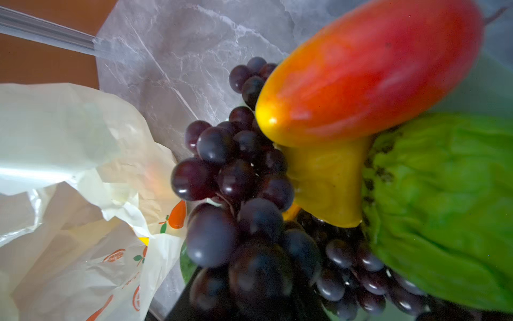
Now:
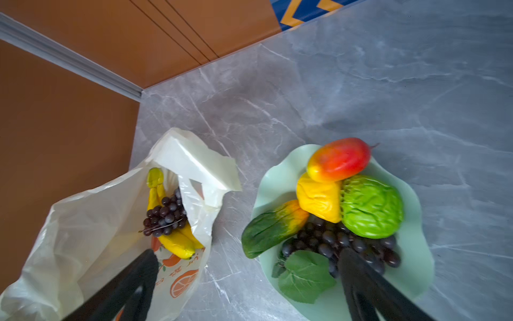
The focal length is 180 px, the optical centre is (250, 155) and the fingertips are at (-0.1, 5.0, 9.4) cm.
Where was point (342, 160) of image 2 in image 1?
[363, 77]
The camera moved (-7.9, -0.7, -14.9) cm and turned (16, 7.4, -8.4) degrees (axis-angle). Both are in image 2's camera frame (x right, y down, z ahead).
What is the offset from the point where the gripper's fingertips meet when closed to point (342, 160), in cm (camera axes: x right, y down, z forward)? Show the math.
In image 1: (363, 77)
Lens distortion: small, but non-square pixels can throw off triangulation
Depth ≈ 21.9 cm
Right of the camera = (x - centre x) * depth / focal length = (342 - 250) * 21.9 / 180 = 11.2 cm
Down from the camera = (y - centre y) * depth / focal length = (160 - 155) * 21.9 / 180 = 0.6 cm
Offset = (right, down, depth) - fingertips = (11.2, 0.6, 21.9) - (-0.1, 5.0, 9.4) = (11.3, -4.4, 12.5) cm
Between the fingers? no
